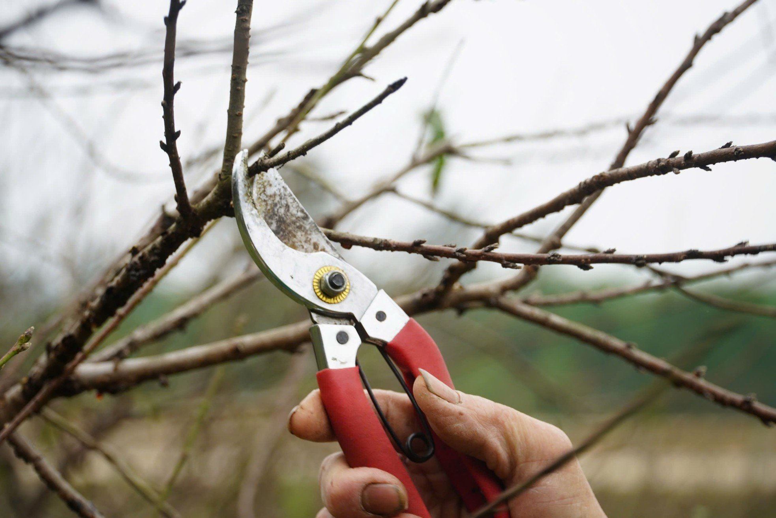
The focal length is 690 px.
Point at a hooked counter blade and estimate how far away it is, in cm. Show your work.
Pixel: (288, 215)
Edge pixels: (256, 175), (340, 258)
Span in pixels = sqrt((340 - 256)^2 + (258 - 175)^2) = 118 px
Actual span: about 4.4 cm
Depth = focal length * actual span / span in pixels = 690 * 4.4 / 118 = 25.7 cm
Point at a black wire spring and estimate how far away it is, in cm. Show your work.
Pixel: (419, 413)
Edge pixels: (379, 346), (425, 460)
Span in pixels = sqrt((425 - 379)^2 + (460 - 346)^2) = 123 px
Actual span: about 4.6 cm
Depth = focal length * actual span / span in pixels = 690 * 4.6 / 123 = 25.8 cm
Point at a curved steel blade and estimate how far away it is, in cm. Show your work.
Pixel: (291, 243)
Edge pixels: (232, 173), (356, 318)
Span in pixels = sqrt((356 - 232)^2 + (318 - 173)^2) = 191 px
Actual span: about 7.1 cm
Depth = focal length * actual span / span in pixels = 690 * 7.1 / 191 = 25.6 cm
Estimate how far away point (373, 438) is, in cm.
24.8
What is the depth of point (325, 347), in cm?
25.7
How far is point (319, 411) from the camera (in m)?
0.254
